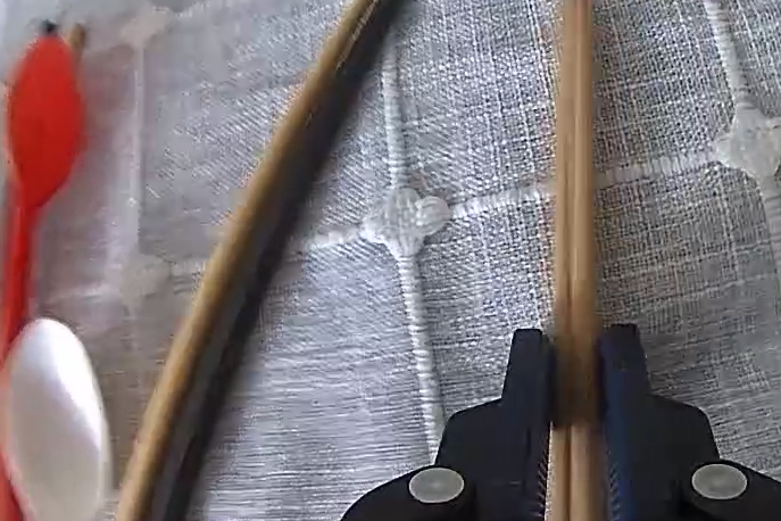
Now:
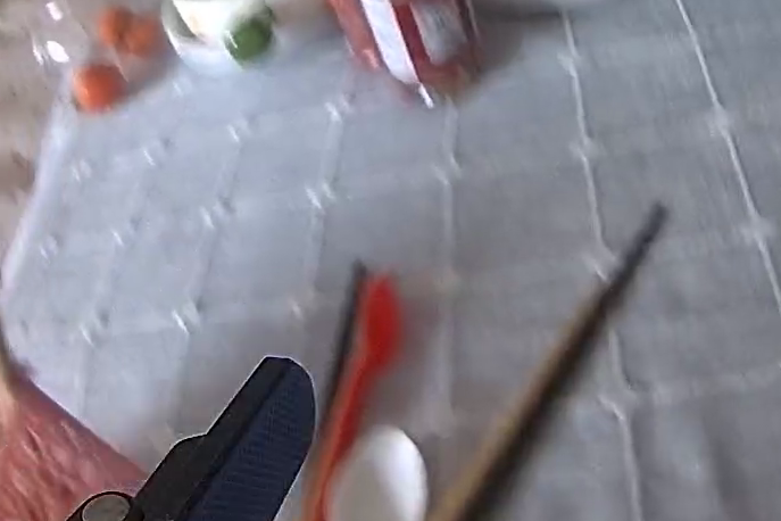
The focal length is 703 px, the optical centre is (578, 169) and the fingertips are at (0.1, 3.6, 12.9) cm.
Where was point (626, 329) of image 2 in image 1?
[411, 76]
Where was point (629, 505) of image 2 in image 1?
[417, 427]
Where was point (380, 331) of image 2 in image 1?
[42, 136]
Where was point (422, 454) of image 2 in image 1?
[93, 359]
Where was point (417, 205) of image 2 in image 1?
out of view
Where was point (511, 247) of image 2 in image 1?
out of view
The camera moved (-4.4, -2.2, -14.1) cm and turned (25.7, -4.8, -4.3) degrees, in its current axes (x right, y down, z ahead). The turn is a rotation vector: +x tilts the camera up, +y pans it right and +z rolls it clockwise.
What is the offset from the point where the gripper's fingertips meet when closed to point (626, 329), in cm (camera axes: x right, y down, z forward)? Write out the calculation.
Match in image 1: (411, 76)
Lens distortion: small
Corrected for the turn = (411, 76) rotated by (-25.7, 4.8, 4.3) degrees = (463, 388)
Shift in x = 463 - 626 = -163 px
Pixels from centre = 463 - 578 = -115 px
Depth = (focal length * move right - pixels from centre * move ahead) / shift = (703 * (-4.4) - (-115) * (-14.1)) / (-163) = (-3093.2 - 1621.5) / (-163) = -4714.7 / (-163) = 28.9 cm
Right of the camera = (x - centre x) * depth / focal length = (626 - 578) * 28.9 / 703 = 2.0 cm
Down from the camera = (y - centre y) * depth / focal length = (329 - 169) * 28.9 / 703 = 6.6 cm
Offset = (right, down, depth) - fingertips = (2.0, 6.6, 28.9) - (0.1, 3.6, 12.9) = (1.9, 3.0, 16.0) cm
If I closed now, would that point be between the fingertips? no
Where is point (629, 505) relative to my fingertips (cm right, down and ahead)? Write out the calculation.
Match in image 1: (417, 427)
Lens distortion: noticeable, but triangulation still works here
Corrected for the turn = (417, 427) rotated by (-25.7, 4.8, 4.3) degrees = (397, 864)
Shift in y = 864 - 505 = 359 px
Pixels from centre = 864 - 169 = 695 px
Depth = (focal length * move down - pixels from centre * move ahead) / shift = (703 * (-2.2) - 695 * (-14.1)) / 359 = (-1546.6 - (-9799.5)) / 359 = 8252.9 / 359 = 23.0 cm
Right of the camera: about 1.8 cm
Down from the camera: about 12.0 cm
Offset = (right, down, depth) - fingertips = (1.8, 12.0, 23.0) - (0.1, 3.6, 12.9) = (1.7, 8.4, 10.1) cm
If I closed now, would that point be between the fingertips? no
